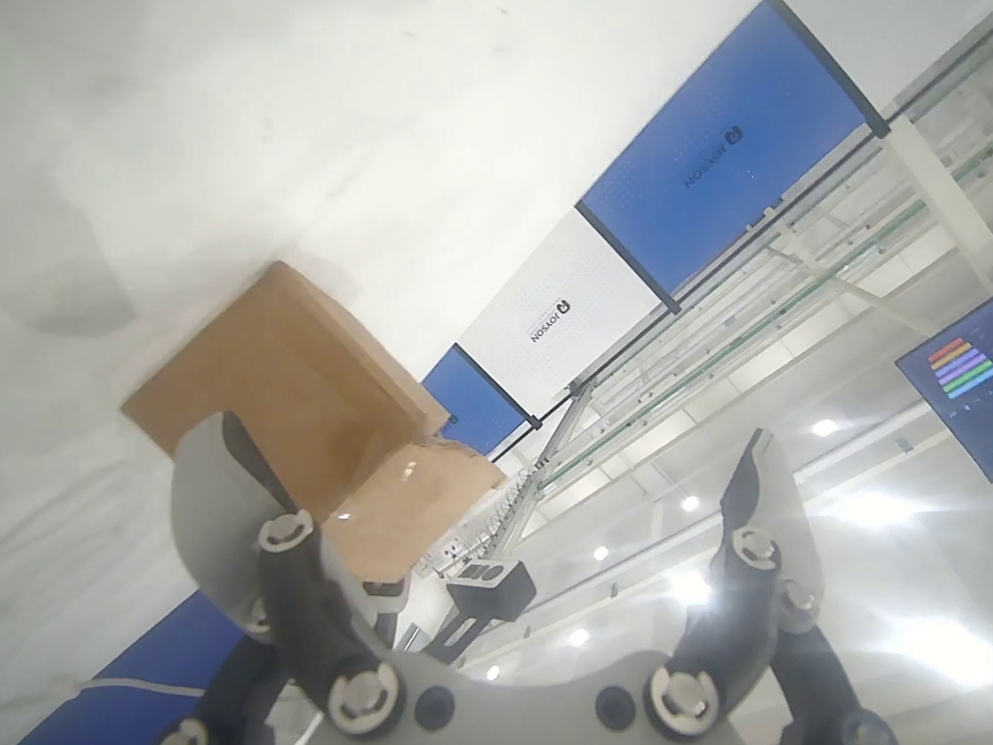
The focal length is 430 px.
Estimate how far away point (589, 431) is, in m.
5.46
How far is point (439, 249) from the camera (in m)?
0.29
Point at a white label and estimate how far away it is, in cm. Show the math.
Location: (575, 297)
Edges: (491, 376), (616, 255)
Size in pixels = √((616 − 491)² + (376 − 255)²) = 174 px
Actual size ≈ 131.6 cm
Distance from the camera = focal length × actual size ÷ size in pixels = 430 × 131.6 ÷ 174 = 325.2 cm
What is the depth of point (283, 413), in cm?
14.7
